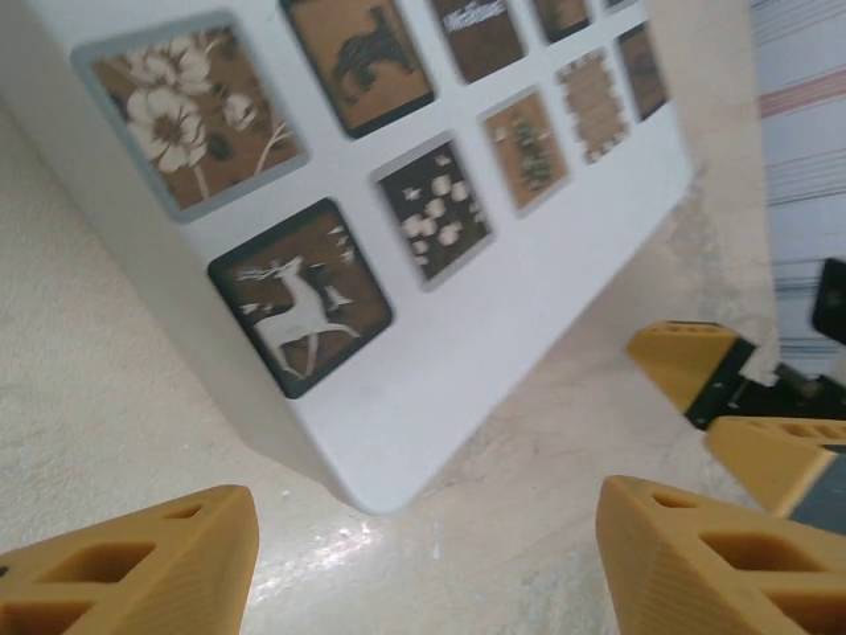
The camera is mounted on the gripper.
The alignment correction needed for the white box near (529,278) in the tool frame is 38 mm to the right and 2 mm up.
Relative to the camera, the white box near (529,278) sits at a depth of 184 mm.
